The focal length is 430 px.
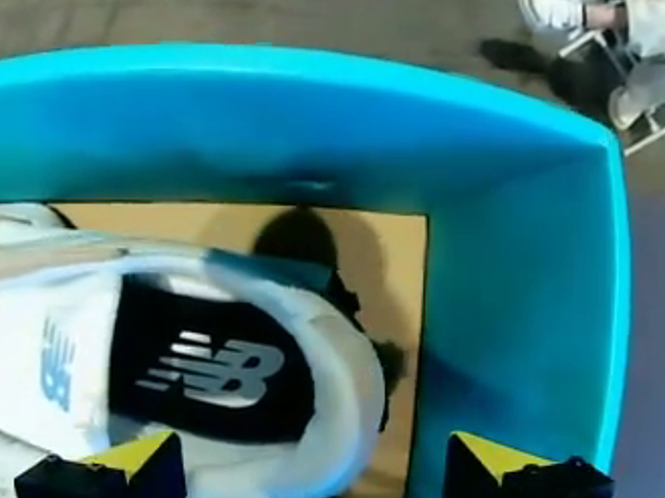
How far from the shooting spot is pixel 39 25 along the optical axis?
2.948 feet

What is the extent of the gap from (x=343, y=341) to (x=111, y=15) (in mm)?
1247

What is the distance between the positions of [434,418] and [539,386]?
8.7 cm

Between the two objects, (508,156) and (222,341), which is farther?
(222,341)

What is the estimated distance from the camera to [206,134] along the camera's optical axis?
0.117 meters

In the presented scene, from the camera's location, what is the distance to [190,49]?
0.268ft

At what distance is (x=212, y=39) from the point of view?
99.3 cm

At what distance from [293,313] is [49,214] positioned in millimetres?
152

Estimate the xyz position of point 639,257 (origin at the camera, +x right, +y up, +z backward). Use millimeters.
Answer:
(250, -1, -280)

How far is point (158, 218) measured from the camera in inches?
8.05

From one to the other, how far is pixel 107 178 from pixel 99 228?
52 millimetres

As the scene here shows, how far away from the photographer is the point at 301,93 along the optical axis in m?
0.092

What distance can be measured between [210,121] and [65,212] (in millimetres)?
141

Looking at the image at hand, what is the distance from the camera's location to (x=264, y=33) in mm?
1024

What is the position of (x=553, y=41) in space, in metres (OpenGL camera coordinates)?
(0.794, 0.761, -1.251)

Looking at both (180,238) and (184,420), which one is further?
(180,238)

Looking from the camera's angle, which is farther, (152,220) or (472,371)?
(152,220)

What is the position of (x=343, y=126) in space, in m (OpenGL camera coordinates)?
(0.003, 0.033, -0.112)

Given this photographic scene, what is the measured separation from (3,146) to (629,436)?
0.437 m

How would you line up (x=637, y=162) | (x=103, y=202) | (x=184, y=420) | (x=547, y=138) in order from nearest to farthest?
(x=547, y=138) → (x=184, y=420) → (x=103, y=202) → (x=637, y=162)

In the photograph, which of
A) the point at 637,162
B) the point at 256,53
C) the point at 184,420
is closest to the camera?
the point at 256,53

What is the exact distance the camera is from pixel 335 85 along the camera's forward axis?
0.292 feet

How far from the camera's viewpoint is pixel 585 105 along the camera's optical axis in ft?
4.103
